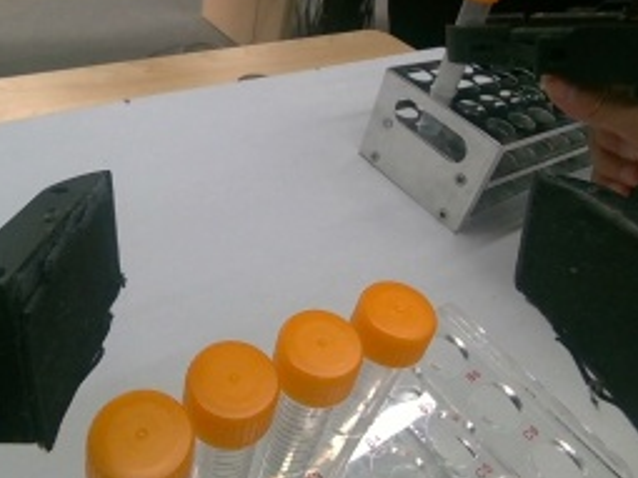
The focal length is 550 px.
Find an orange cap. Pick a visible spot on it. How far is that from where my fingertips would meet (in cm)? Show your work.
Where the fingertips would meet: at (310, 204), depth ≈ 11.2 cm
Orange cap: at (138, 439), depth ≈ 10.4 cm
Ahead = object depth - fingertip depth = 10.4 - 11.2 = -0.8 cm
Right of the fingertips ≈ -3.3 cm
Down from the fingertips ≈ 4.5 cm
Total distance = √(ahead² + right² + down²) = √((-0.8)² + (-3.3)² + 4.5²) = 5.6 cm
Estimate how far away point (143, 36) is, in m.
2.17
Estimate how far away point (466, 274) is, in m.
0.34
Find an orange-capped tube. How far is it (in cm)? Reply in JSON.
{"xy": [319, 344], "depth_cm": 12.8}
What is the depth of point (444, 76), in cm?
35.5
